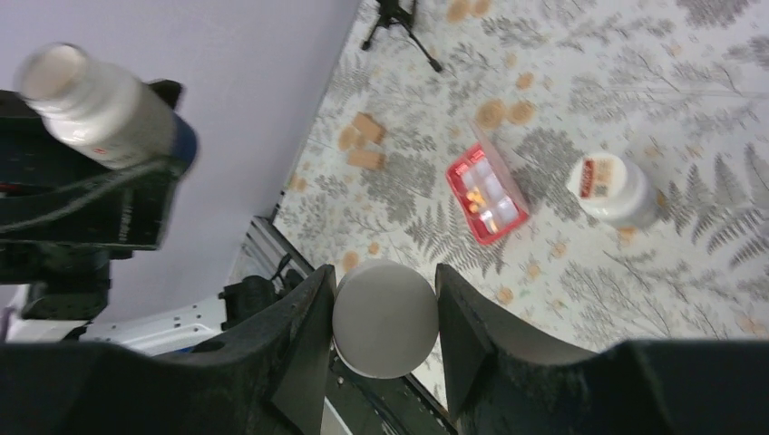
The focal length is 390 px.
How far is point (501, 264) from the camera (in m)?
0.443
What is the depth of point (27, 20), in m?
0.537
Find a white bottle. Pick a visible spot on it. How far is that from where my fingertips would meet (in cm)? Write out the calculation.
Where the fingertips would meet: pixel (386, 270), depth ≈ 14.9 cm
White bottle: pixel (105, 115), depth ≈ 19.8 cm
Forward = object depth − fingertip depth = 19.8 − 14.9 = 4.9 cm
Right of the fingertips ≈ -14.3 cm
Down from the fingertips ≈ -7.3 cm
Total distance = √(forward² + right² + down²) = √(4.9² + (-14.3)² + (-7.3)²) = 16.8 cm
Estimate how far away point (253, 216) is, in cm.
87.1
